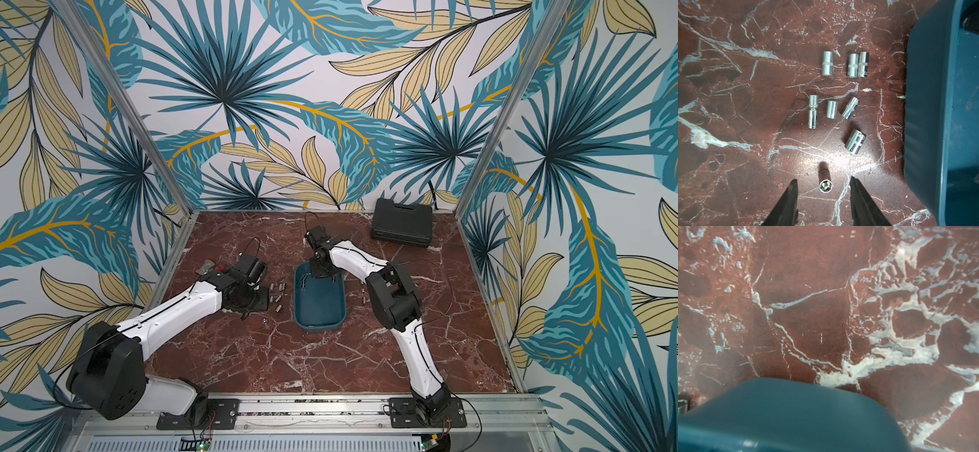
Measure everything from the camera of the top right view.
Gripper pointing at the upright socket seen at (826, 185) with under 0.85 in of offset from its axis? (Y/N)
N
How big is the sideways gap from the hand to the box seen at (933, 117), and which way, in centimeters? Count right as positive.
9.6
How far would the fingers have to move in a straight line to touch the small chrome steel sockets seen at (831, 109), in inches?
2.9
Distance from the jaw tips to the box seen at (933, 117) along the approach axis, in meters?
0.036
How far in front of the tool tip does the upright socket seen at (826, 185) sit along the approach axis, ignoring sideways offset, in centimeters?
3.5
